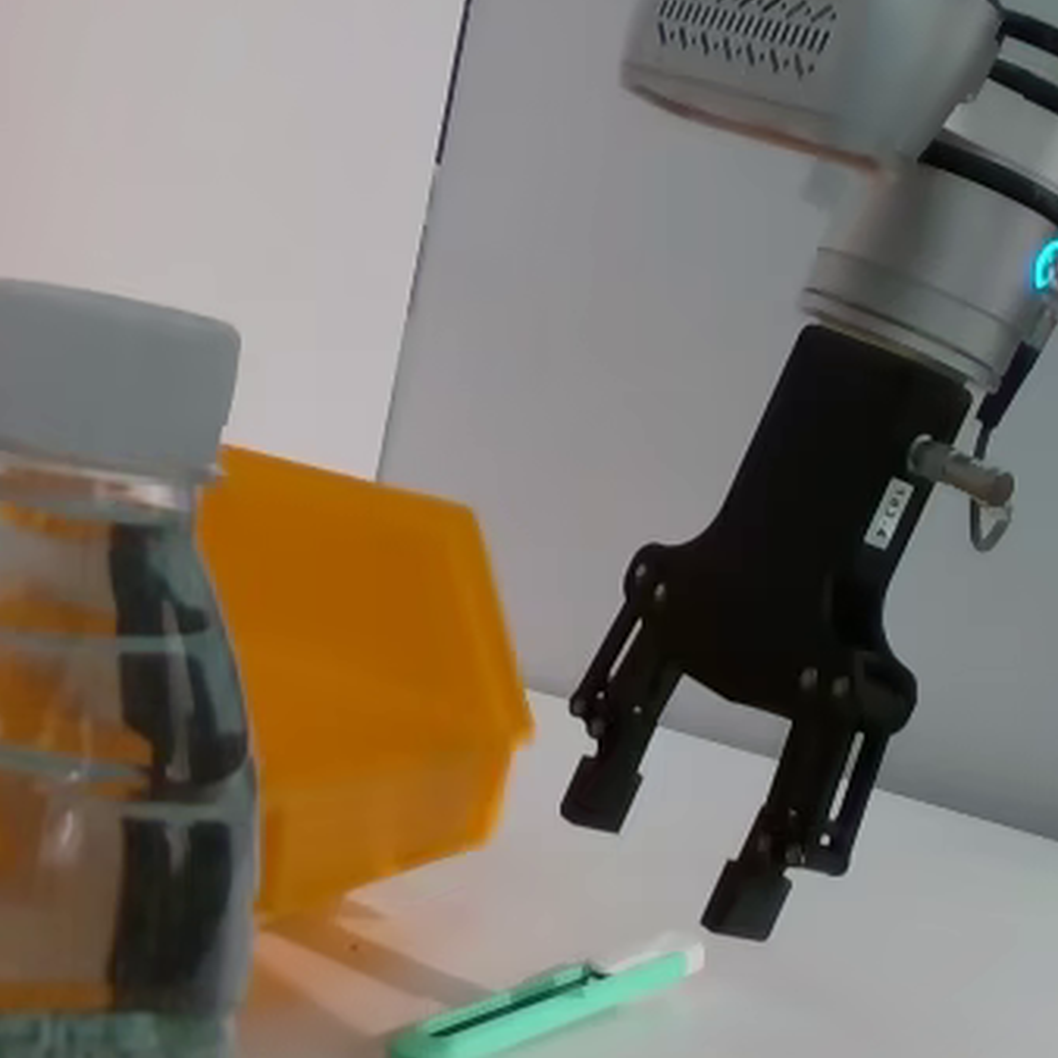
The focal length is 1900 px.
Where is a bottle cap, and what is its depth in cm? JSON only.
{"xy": [86, 377], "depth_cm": 21.5}
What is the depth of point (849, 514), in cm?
45.8
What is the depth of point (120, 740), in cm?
21.7
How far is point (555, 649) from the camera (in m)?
0.913
